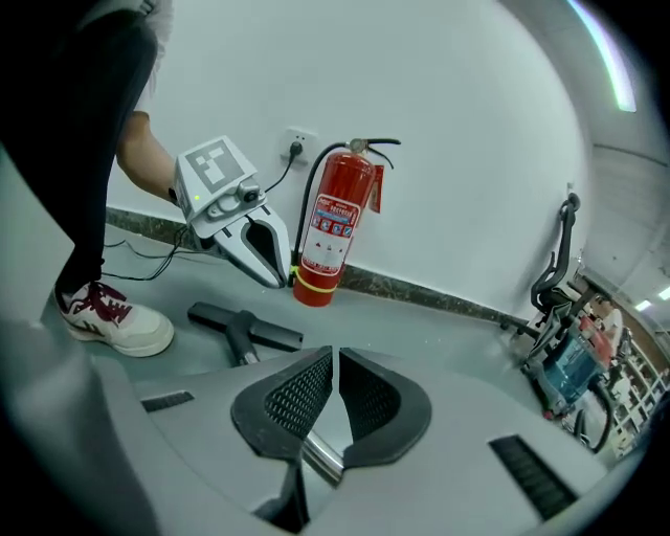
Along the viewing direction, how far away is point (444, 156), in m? 0.414 m
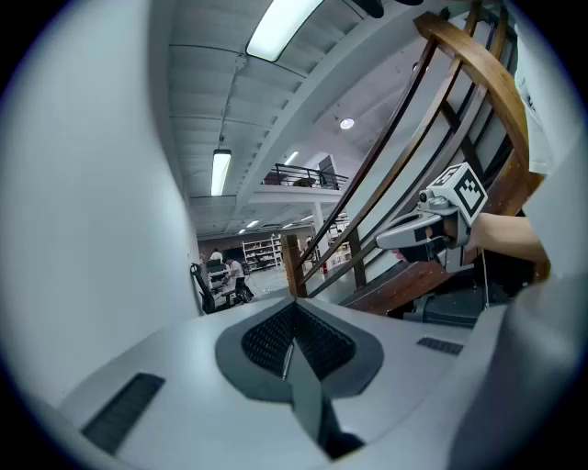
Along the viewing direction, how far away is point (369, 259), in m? 2.305 m
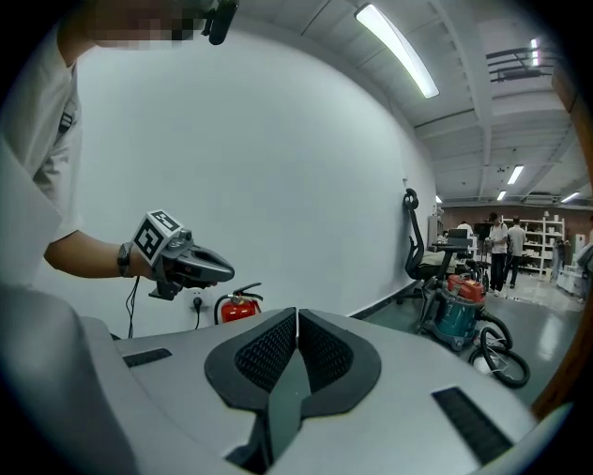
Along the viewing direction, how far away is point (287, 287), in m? 0.687 m
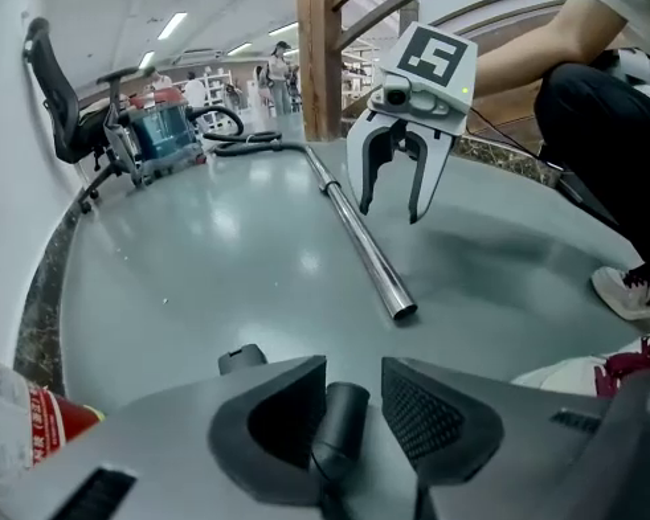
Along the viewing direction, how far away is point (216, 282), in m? 0.307 m
